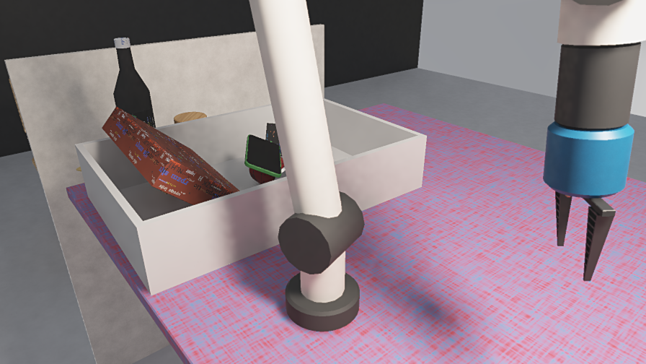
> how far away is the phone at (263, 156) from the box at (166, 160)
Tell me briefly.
Roughly 25.0 cm.
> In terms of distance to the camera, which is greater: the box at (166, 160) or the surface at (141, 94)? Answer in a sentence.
The surface at (141, 94) is deeper.
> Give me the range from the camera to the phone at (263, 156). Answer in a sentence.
The camera is 93.8 cm from the phone at (263, 156).
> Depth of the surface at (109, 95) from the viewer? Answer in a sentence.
The depth is 133.9 cm.
